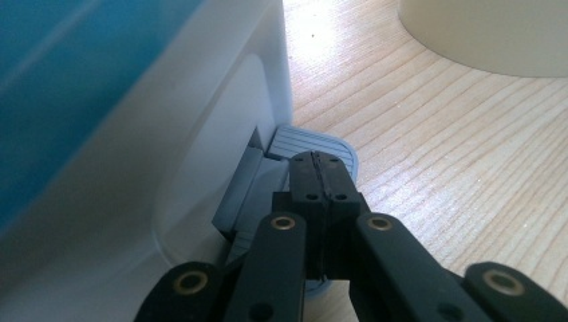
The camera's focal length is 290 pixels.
depth of point column 386, row 287
A. 1 inch
B. 2 inches
B
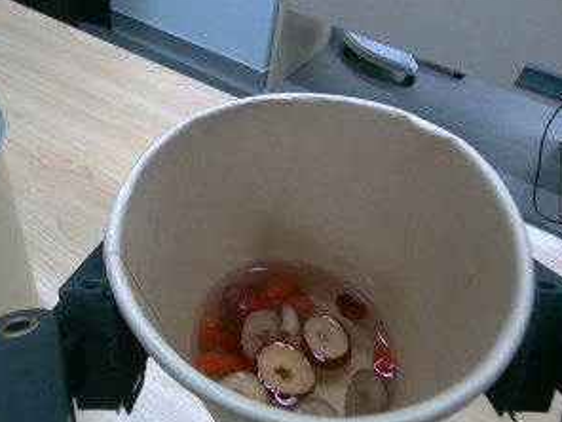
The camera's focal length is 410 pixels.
depth of the paper cup at pixel column 318, row 270
A. 11 inches
B. 6 inches
B
